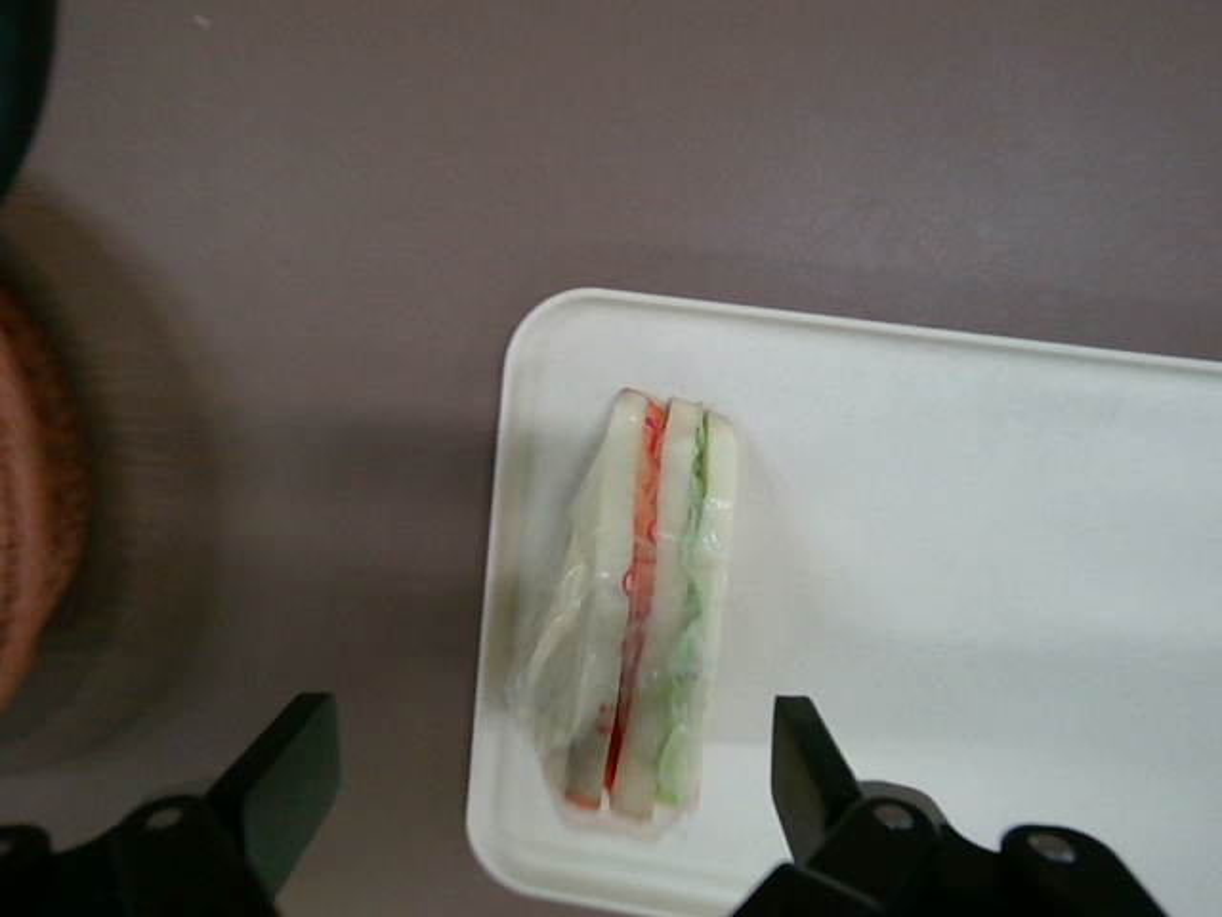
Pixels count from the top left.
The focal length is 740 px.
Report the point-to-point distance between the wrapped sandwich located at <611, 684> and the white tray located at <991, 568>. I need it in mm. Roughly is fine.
That's roughly 157 mm.

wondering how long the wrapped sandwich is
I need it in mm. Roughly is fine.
My estimate is 147 mm.

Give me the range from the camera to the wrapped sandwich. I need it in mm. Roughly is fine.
251 mm.

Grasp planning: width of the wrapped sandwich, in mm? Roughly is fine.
About 68 mm across.

